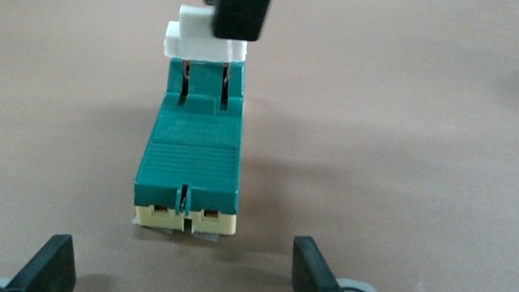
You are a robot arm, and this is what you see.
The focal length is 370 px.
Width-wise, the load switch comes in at 0.043 metres.
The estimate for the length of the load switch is 0.106 metres.
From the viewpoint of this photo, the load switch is 0.164 metres away.
